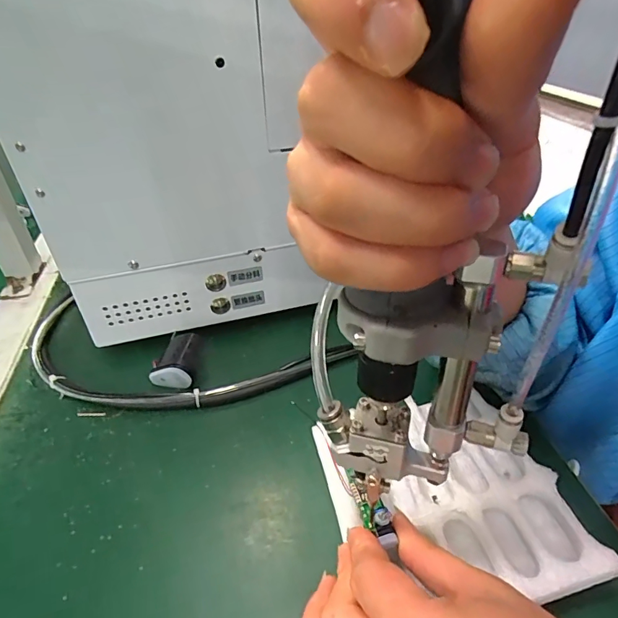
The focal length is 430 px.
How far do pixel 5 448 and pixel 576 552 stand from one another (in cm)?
37.2

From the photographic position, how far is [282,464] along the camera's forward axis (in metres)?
0.296

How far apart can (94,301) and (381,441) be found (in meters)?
0.276

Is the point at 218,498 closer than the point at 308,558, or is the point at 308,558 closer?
the point at 308,558

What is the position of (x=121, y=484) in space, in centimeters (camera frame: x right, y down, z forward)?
(-12.6, 11.8, 28.9)

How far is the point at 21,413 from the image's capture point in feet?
1.111

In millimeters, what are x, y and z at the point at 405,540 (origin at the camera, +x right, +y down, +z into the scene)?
(49, 117, 218)

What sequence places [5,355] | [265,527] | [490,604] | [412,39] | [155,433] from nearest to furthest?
[412,39], [490,604], [265,527], [155,433], [5,355]

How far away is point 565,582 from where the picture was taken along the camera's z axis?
0.211 m

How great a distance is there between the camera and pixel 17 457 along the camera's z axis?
30.7 cm

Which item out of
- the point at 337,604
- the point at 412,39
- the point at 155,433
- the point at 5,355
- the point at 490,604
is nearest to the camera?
the point at 412,39

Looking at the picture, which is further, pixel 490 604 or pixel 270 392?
pixel 270 392

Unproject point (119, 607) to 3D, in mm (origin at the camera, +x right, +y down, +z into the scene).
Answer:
(-101, 159, 229)

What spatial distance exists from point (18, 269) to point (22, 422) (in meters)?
0.227

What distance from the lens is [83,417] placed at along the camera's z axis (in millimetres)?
334

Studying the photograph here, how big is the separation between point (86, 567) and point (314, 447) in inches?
5.96

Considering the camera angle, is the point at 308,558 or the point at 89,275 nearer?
the point at 308,558

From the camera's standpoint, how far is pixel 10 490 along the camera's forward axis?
28.8 cm

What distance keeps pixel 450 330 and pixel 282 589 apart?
18.7 cm

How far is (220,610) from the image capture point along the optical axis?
0.227 metres

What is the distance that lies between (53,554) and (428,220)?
284mm

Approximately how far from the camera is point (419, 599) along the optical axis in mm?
158

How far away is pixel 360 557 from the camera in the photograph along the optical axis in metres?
0.193
